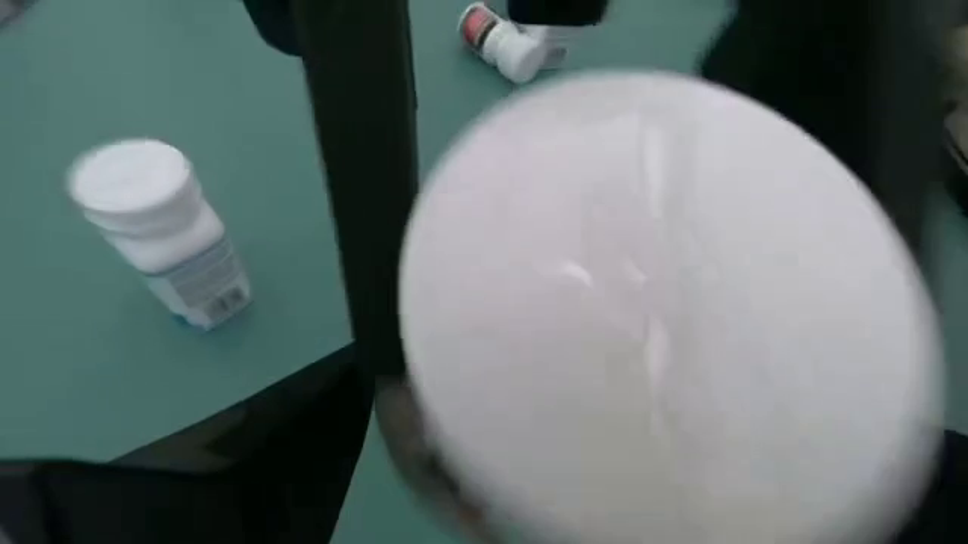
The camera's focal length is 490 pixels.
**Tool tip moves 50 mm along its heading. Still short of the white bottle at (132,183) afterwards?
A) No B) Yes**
B) Yes

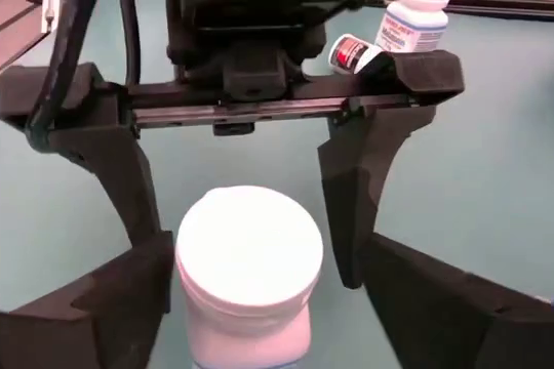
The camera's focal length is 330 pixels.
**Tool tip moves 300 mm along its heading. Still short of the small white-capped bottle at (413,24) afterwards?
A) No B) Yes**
A) No

